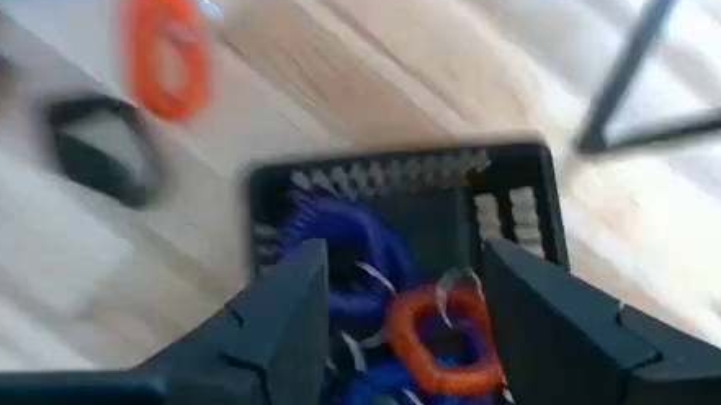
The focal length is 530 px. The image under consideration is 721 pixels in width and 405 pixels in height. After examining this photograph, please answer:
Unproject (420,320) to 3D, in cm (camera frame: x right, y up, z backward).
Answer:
(2.4, -4.6, -20.9)

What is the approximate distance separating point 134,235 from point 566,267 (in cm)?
16.7

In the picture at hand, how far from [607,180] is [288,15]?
0.172 m

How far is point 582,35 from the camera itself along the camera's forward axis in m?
0.260

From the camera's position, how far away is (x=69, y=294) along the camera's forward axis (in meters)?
0.209

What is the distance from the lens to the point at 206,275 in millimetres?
219

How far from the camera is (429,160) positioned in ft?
0.643

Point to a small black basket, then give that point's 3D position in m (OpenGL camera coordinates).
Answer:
(519, 200), at (0.063, 0.001, -0.210)

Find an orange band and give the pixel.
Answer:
(440, 338)

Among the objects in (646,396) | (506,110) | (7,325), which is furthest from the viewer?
(506,110)

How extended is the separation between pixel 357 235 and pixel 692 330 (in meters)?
0.179

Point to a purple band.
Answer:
(342, 252)

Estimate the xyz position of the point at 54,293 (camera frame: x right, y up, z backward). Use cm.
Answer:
(-11.8, -3.5, -20.8)

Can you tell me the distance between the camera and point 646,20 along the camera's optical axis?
0.267 meters

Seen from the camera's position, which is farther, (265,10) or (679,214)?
(679,214)

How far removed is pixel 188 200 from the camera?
21.9 centimetres

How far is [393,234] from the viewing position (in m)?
0.226

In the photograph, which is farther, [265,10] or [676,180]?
[676,180]

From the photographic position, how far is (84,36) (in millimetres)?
214

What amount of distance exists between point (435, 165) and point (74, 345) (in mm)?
156
